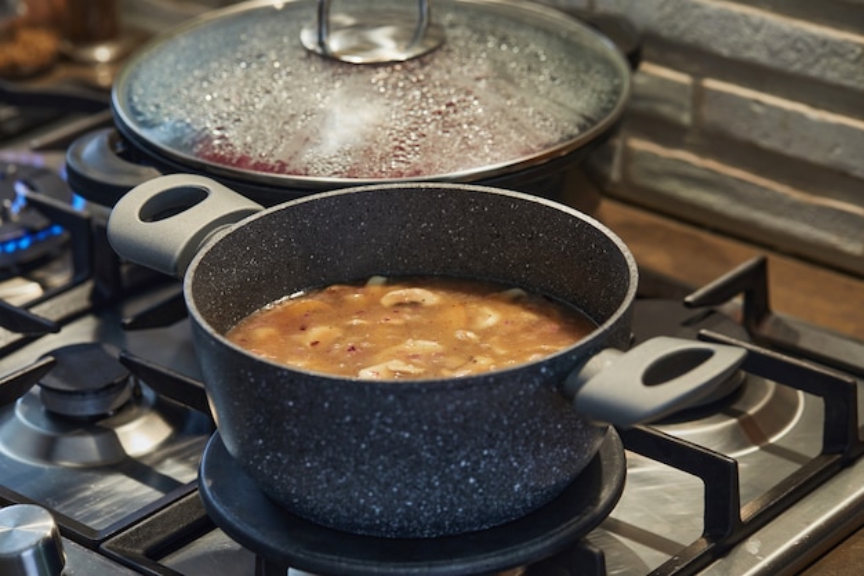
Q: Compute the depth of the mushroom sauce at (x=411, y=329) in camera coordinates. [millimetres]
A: Roughly 931 millimetres from the viewpoint.
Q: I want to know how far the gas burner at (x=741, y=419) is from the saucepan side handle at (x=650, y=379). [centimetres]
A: Just about 21.9 centimetres.
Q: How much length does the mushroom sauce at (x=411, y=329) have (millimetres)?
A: It measures roughly 164 millimetres.
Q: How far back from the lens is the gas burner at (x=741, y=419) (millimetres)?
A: Somewhere near 1080 millimetres.
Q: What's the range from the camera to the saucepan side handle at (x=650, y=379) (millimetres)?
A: About 874 millimetres from the camera.
